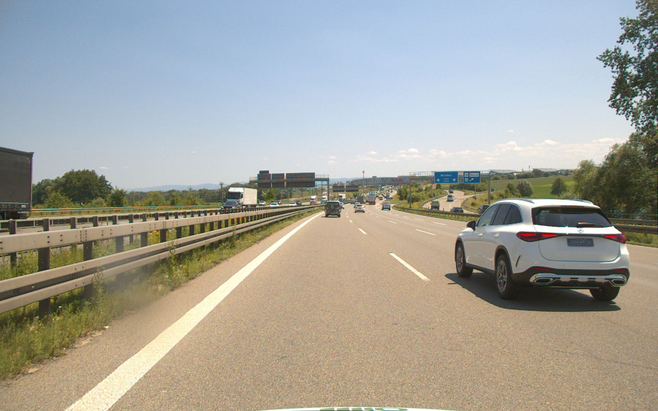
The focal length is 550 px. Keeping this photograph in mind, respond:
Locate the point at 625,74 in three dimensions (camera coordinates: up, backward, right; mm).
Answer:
(14863, -67406, 35488)

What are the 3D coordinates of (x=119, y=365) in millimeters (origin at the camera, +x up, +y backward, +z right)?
(-1479, -5263, -2047)

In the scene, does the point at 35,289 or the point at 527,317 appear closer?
the point at 35,289

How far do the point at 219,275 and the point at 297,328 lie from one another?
5.15 metres

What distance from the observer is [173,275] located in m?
10.6

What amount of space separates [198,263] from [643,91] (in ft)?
232

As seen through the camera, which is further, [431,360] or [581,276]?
[581,276]

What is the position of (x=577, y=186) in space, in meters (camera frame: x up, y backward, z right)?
(1.98, -75.22, 33.05)

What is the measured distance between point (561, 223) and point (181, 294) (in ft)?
19.8

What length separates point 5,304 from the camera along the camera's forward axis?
5419mm

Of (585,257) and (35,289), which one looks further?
(585,257)

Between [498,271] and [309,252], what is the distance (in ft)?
28.8

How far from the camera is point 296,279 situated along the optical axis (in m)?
11.5

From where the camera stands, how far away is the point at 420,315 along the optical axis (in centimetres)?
787

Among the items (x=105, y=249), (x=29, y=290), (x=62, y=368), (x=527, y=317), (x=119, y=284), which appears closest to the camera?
(x=62, y=368)

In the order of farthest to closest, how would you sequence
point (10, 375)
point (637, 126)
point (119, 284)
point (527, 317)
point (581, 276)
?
point (637, 126) → point (119, 284) → point (527, 317) → point (581, 276) → point (10, 375)

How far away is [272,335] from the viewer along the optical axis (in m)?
6.54

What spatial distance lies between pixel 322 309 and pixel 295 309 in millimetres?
396

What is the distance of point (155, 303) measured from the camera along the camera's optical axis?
27.8ft

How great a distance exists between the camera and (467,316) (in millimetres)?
7811

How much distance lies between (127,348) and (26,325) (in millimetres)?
1245

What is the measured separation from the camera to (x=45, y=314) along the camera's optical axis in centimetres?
700

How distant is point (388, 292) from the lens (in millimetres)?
9891
